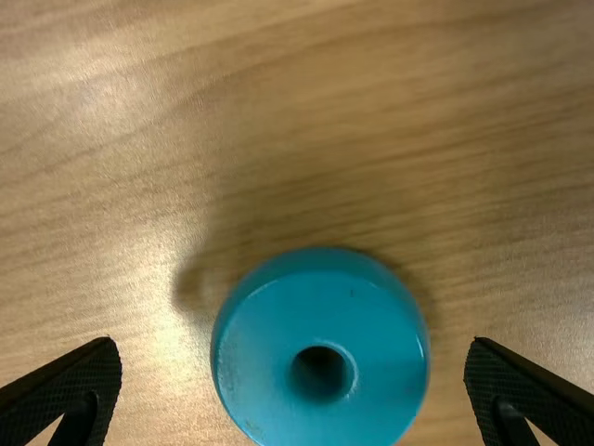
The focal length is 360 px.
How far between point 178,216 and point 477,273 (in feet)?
0.311

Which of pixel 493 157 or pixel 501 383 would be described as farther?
pixel 493 157

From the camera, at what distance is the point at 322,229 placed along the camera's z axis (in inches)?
4.38

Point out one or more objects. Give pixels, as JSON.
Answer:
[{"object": "light blue ring", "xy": [261, 371]}]

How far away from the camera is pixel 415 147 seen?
10.5cm

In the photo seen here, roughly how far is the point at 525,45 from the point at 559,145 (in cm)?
2.9

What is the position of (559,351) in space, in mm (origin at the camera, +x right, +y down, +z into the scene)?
(86, 41, 114)

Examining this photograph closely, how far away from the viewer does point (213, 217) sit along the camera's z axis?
113 mm

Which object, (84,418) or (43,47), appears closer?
(84,418)

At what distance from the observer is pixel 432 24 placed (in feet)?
0.322

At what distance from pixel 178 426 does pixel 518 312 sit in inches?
4.79

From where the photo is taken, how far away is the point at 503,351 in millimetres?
80

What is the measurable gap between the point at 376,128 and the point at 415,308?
5.2 cm

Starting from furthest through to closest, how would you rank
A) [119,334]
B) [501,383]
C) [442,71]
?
1. [119,334]
2. [442,71]
3. [501,383]

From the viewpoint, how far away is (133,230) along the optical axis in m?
0.115

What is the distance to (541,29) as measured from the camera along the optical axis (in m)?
0.097

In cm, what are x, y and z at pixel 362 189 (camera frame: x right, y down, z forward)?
(2.1, -1.1, 10.8)

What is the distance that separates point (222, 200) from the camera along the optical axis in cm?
11.2
